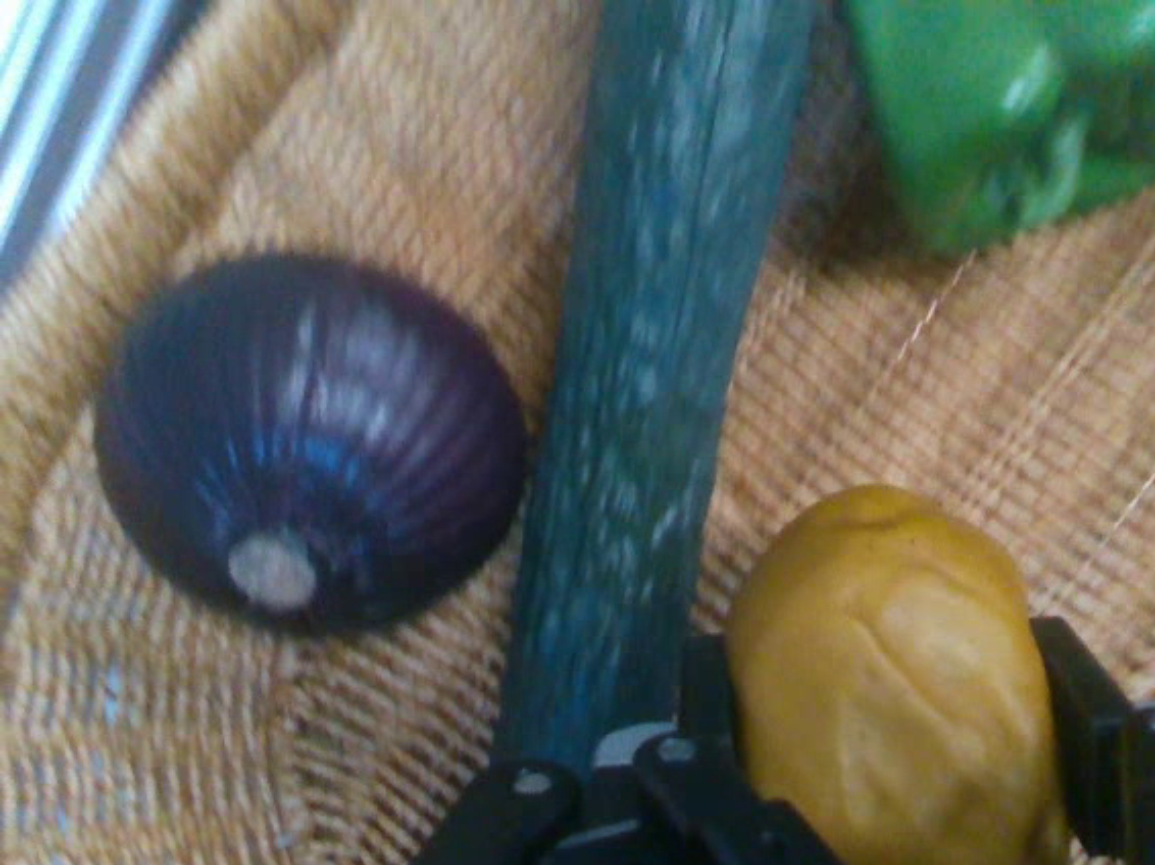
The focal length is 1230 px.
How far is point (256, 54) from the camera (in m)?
0.25
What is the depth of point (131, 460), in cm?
21.6
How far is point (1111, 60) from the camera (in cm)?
21.0
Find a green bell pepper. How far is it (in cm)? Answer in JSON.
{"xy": [1043, 103], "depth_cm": 21.5}
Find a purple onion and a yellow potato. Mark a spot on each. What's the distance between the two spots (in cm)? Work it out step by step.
Purple onion: pixel (305, 439), depth ≈ 21.2 cm
Yellow potato: pixel (890, 664), depth ≈ 15.6 cm
Difference in the image plane ≈ 9.5 cm
Depth difference = 21.2 - 15.6 = 5.6 cm
Distance = √(difference in the image plane² + depth difference²) = √(9.5² + 5.6²) = 11.0 cm
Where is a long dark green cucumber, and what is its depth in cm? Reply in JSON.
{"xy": [643, 409], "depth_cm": 22.3}
